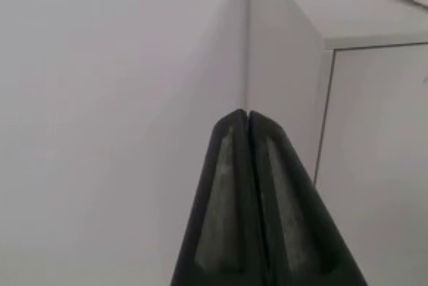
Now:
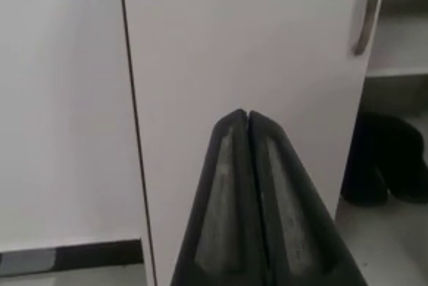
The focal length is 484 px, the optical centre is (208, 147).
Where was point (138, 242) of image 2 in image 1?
out of view
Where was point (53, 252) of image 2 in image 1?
out of view
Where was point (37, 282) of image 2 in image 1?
out of view
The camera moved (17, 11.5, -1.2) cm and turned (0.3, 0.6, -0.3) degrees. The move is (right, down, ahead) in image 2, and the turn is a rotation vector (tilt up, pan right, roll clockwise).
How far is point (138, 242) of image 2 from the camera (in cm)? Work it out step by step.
Match in image 1: out of view, so can't triangulate
Depth by eye: about 95.9 cm
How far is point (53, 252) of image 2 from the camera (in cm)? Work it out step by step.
Match in image 1: out of view, so can't triangulate
Depth by eye: about 96.4 cm
